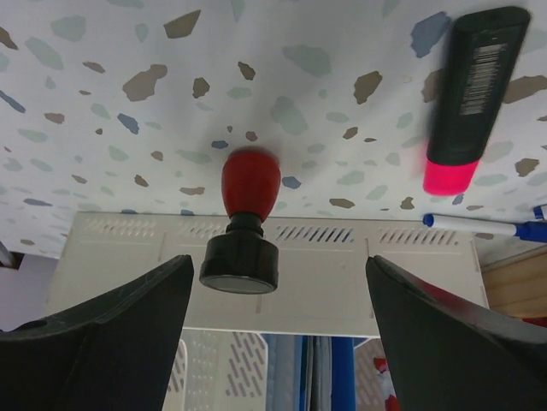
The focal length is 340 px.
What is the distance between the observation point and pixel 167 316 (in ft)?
0.312

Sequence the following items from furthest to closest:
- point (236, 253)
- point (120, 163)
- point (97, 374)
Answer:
1. point (120, 163)
2. point (236, 253)
3. point (97, 374)

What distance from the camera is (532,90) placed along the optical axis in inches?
5.78

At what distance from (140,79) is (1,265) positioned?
1.397 feet

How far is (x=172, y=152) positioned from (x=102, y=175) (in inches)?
2.55

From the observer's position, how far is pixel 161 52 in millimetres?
139

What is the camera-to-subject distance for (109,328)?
6.5 cm

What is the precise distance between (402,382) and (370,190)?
160 mm

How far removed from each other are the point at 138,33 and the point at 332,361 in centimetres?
22.9

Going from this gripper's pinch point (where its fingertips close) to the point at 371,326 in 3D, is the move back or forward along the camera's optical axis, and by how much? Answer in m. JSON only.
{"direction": "back", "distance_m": 0.037}

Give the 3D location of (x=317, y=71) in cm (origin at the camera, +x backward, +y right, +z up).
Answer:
(-14.4, 1.6, 6.0)

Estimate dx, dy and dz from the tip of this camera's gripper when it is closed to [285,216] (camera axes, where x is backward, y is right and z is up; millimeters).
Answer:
(-123, 6, 13)

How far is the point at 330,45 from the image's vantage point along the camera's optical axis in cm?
13.3

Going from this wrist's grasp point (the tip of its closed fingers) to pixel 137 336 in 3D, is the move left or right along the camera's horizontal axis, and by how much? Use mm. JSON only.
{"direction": "left", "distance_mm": 31}

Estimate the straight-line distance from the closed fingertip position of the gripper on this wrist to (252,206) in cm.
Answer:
4.3

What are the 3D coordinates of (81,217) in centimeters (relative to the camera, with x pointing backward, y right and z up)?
(-28.1, -16.8, -0.5)

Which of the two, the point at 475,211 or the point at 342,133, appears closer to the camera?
the point at 342,133

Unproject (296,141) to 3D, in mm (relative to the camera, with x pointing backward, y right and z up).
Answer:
(-188, 9, 38)

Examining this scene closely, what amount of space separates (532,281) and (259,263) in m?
0.281

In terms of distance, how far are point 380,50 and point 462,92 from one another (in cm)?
3.7

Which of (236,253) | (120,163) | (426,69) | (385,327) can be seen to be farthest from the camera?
(120,163)

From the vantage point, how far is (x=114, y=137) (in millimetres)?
192

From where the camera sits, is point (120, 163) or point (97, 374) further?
point (120, 163)

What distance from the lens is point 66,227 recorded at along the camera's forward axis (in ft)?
1.042

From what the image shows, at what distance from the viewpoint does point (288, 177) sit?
221 millimetres

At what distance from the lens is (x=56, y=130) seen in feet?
0.620

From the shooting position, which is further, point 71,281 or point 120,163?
point 71,281
